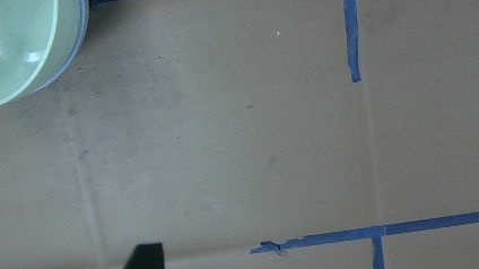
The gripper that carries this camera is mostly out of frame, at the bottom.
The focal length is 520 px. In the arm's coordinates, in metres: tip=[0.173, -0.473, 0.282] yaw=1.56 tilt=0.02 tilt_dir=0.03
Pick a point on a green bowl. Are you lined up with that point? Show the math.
Green bowl: pixel (2, 2)
Going straight down, the gripper lands at: (297, 94)
Error right in the image ≈ -0.236 m
Error up in the image ≈ 0.080 m
Image right, in the arm's axes = (cos(yaw), sin(yaw)) = (cos(1.56), sin(1.56)) = (0.011, 1.000)
Image up, in the arm's axes = (-sin(yaw), cos(yaw)) = (-1.000, 0.011)
Move = error right * image right + error up * image up = -0.236 * (0.011, 1.000) + 0.080 * (-1.000, 0.011) = (-0.083, -0.235) m
Goal = tip + move = (0.173, -0.473) + (-0.083, -0.235) = (0.090, -0.708) m
Distance to move = sqrt((-0.083)^2 + (-0.235)^2) = 0.249 m
Lined up (within 0.02 m)? 0.249 >= 0.02, so no
